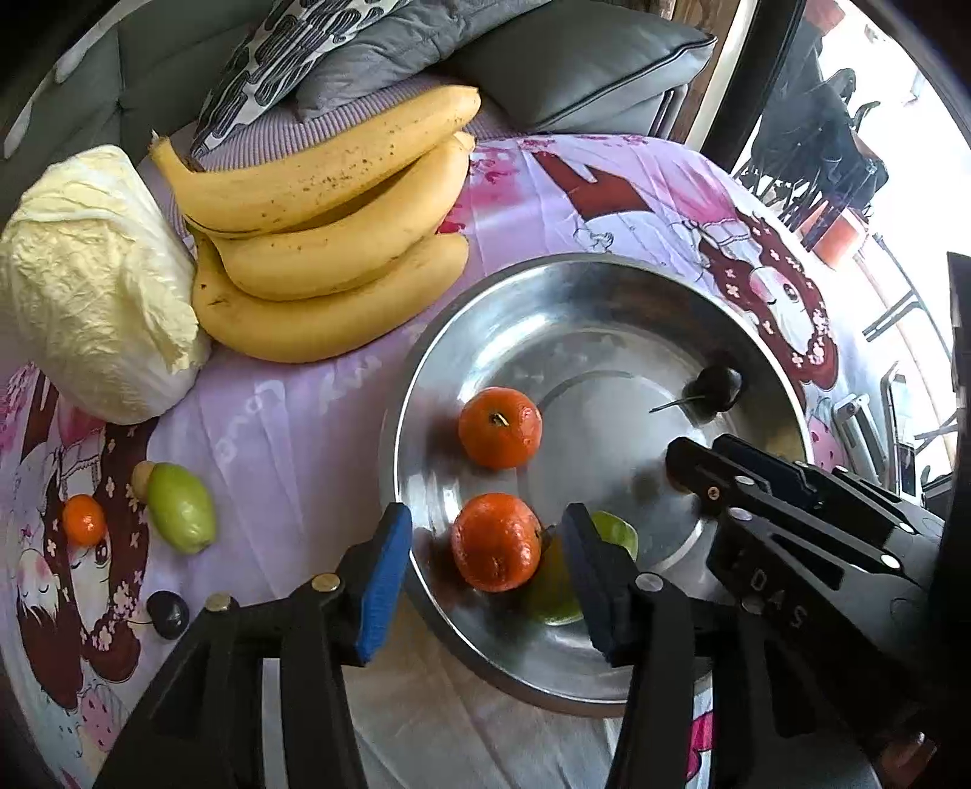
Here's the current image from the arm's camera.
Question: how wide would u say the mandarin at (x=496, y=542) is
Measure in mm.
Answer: 37 mm

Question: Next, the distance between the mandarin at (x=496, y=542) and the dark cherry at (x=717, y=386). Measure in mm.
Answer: 157 mm

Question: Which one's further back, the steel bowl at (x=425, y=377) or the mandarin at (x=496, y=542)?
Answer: the steel bowl

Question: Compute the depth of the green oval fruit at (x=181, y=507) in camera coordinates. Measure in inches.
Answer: 5 in

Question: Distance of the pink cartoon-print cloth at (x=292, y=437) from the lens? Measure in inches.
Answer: 7 in

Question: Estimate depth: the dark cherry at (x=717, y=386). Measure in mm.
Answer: 188 mm

